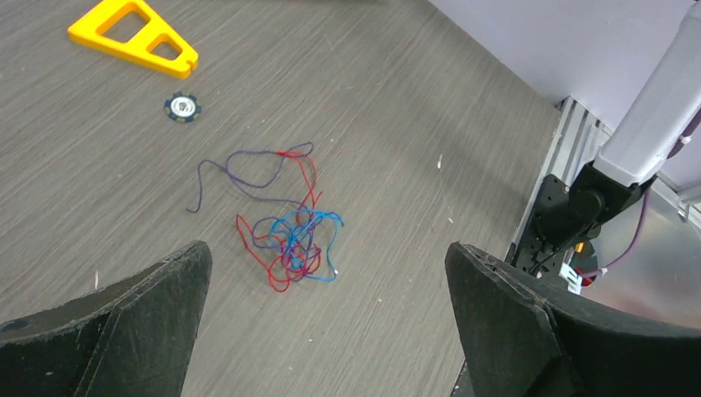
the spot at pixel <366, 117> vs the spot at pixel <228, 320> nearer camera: The spot at pixel <228, 320>
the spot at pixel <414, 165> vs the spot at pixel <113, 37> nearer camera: The spot at pixel <113, 37>
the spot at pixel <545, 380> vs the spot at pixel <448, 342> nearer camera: The spot at pixel <545, 380>
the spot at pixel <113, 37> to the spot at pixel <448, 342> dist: 540 mm
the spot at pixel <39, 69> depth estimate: 419 mm
